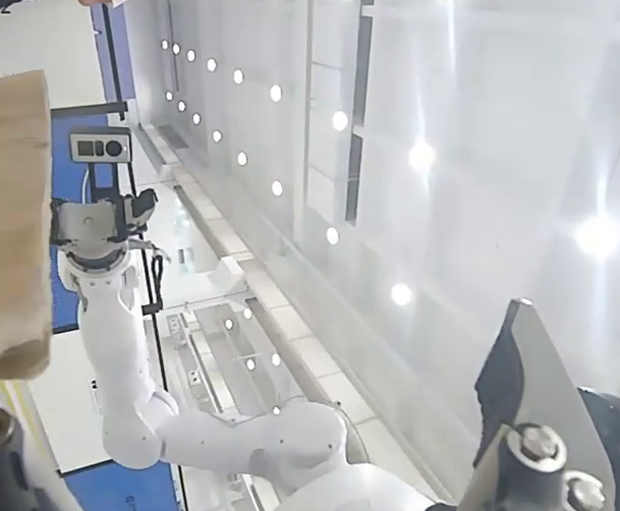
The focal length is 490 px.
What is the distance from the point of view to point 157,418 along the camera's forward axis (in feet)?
2.347

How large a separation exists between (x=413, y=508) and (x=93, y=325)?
455mm

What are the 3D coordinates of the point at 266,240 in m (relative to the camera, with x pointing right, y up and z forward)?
(-0.560, 0.185, 6.238)

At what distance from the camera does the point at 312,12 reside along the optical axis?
4.892m

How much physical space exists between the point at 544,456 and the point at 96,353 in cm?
65.1

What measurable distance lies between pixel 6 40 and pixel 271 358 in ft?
13.410

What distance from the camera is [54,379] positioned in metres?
3.388

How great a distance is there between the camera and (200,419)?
73.9cm

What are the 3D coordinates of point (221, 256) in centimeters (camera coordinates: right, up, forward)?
(-113.2, -0.7, 620.2)

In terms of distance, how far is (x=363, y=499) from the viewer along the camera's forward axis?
21.43 inches

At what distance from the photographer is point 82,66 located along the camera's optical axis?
2596 millimetres

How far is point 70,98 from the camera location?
2.647 metres

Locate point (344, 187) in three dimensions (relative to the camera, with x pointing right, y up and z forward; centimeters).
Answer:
(34.4, 67.7, 501.2)

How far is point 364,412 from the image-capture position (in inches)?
201.03

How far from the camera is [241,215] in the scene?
21.164ft

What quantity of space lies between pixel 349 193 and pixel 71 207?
463.6 cm
